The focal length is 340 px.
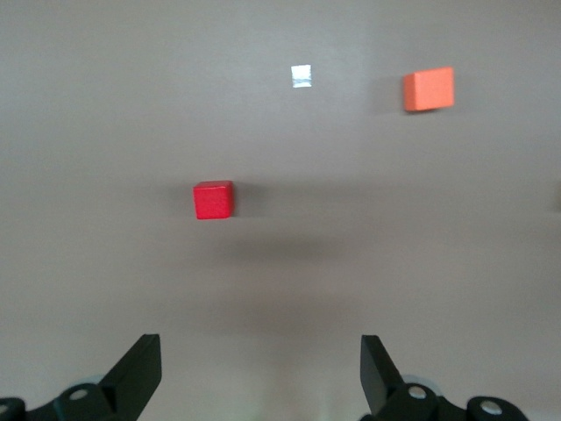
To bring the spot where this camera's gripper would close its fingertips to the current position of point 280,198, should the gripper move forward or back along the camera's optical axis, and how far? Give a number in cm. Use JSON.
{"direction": "forward", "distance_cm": 37.2}

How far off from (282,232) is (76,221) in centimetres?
33.7

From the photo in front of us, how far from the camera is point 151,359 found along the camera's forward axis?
140 millimetres

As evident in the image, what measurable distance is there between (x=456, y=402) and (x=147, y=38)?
2.688ft

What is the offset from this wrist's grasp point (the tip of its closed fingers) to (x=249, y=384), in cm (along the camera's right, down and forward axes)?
(-5.4, 26.1, 47.7)

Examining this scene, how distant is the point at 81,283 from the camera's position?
58.3cm

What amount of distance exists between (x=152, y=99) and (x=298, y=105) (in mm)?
213

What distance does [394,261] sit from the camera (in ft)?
1.853

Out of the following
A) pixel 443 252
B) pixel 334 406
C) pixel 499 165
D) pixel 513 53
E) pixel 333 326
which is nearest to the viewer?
pixel 513 53

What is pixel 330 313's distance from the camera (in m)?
0.594

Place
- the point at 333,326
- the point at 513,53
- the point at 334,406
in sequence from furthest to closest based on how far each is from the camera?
1. the point at 334,406
2. the point at 333,326
3. the point at 513,53

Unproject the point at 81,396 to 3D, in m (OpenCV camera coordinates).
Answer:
(-0.061, 0.055, 0.102)

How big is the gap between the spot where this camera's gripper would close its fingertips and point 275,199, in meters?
0.383

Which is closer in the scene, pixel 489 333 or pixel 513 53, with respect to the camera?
pixel 513 53

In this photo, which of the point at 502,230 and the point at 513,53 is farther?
the point at 502,230

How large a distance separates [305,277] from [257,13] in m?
0.404

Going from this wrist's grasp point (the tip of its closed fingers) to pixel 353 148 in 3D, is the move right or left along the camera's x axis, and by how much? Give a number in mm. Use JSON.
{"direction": "right", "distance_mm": 117}

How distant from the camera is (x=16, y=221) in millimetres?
551

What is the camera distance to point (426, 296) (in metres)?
0.583

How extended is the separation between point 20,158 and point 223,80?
33.9cm

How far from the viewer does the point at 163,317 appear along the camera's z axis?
1.971ft

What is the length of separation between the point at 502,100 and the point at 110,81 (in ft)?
1.873

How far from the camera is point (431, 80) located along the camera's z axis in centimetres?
44.4

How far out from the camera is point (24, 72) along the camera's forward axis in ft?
1.592

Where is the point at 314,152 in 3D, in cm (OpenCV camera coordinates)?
(4.7, -9.4, 51.5)

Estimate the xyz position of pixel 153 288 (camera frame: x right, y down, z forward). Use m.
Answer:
(-0.223, 0.127, 0.584)

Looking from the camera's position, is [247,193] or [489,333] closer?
[247,193]
